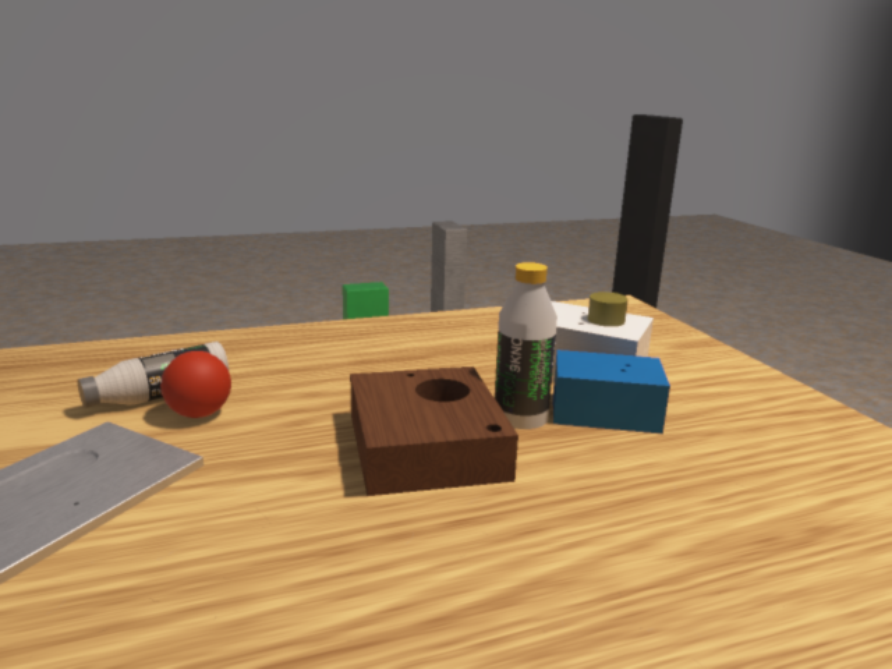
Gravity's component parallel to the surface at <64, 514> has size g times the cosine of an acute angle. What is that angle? 90°
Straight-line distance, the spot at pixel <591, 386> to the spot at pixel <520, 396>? 7.2 cm
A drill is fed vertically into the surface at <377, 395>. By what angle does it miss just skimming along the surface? 90°
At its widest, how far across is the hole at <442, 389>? 5.3 cm
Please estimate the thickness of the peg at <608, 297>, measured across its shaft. 4.3 cm
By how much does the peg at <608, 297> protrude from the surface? 2.8 cm
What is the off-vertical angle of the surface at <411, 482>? 0°
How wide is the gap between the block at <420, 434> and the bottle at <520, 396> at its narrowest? 1.5 cm
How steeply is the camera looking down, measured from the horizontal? 20°
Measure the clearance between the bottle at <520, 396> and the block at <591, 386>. 0.5 cm
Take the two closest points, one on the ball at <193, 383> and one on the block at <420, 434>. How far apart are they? 12.0 cm
